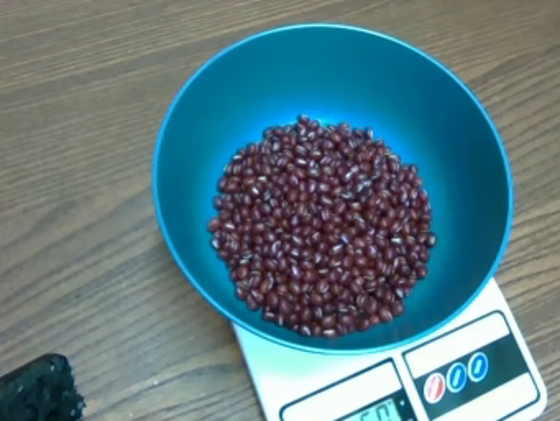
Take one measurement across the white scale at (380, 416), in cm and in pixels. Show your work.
True size ~ 15.5 cm
Edges: (266, 418), (536, 368)
Size in the image = sqrt((536 - 266)**2 + (418 - 368)**2) = 275 px
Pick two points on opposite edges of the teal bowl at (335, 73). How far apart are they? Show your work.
True size ~ 16.5 cm
Edges: (153, 189), (511, 189)
Size in the image = 511 - 153 = 358 px
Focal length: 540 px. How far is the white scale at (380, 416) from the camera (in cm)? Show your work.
Distance from the camera = focal length * true size / size in the image = 540 * 15.5 / 275 = 30.4 cm
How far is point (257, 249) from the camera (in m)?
0.276
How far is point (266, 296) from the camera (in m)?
0.265
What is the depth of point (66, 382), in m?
0.093
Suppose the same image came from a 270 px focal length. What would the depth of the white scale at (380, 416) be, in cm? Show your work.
Distance from the camera = focal length * true size / size in the image = 270 * 15.5 / 275 = 15.2 cm
